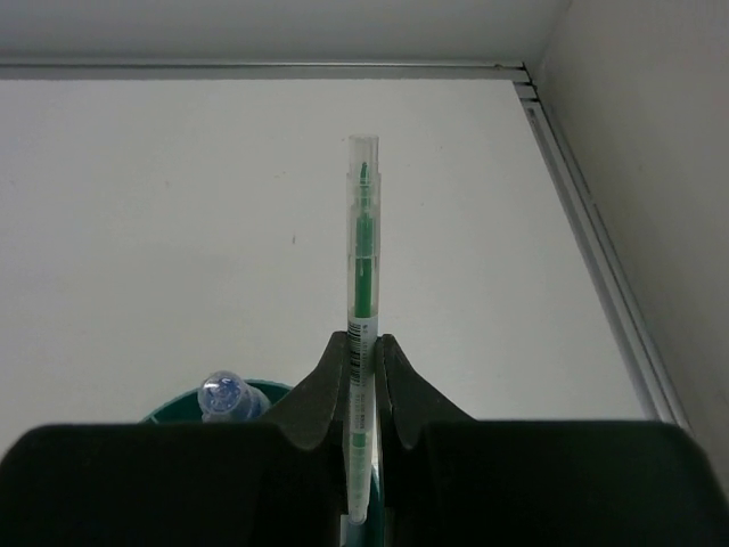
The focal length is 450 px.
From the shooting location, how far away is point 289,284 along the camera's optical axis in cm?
38.3

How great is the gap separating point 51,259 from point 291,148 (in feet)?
0.771

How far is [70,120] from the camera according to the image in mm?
445

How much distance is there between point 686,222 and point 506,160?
17.8cm

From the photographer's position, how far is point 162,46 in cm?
51.2

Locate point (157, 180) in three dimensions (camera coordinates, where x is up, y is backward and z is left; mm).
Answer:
(93, -420, 203)

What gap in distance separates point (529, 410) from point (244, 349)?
22.9 cm

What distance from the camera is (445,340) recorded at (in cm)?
37.3

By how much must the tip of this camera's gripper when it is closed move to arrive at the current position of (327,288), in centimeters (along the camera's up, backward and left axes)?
(1.3, -23.6, 3.6)

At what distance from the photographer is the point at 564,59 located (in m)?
0.541

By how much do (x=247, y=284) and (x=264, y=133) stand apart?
0.176m

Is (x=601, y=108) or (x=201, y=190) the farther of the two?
(x=601, y=108)

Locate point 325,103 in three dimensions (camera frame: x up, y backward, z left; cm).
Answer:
(19.4, -49.3, 5.3)

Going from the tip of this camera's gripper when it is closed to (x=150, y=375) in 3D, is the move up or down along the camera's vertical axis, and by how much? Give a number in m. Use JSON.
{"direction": "down", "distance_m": 0.051}

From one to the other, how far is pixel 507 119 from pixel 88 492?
1.796 feet

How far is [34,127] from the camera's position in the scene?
43.6 centimetres

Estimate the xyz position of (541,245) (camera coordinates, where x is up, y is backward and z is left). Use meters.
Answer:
(0.032, -0.428, -0.162)

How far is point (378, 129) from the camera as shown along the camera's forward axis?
48.2cm

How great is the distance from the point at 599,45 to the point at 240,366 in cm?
48.8

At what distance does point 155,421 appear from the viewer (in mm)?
237

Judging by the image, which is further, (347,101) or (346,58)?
(346,58)

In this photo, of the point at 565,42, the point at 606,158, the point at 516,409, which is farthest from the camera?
the point at 565,42

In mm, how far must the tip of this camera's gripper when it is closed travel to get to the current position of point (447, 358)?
230

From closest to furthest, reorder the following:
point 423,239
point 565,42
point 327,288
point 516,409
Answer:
point 516,409 → point 327,288 → point 423,239 → point 565,42

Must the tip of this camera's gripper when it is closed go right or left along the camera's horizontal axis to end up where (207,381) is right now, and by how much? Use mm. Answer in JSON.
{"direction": "left", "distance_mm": 65}

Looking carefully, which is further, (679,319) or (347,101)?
(347,101)

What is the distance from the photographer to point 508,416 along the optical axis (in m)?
0.347
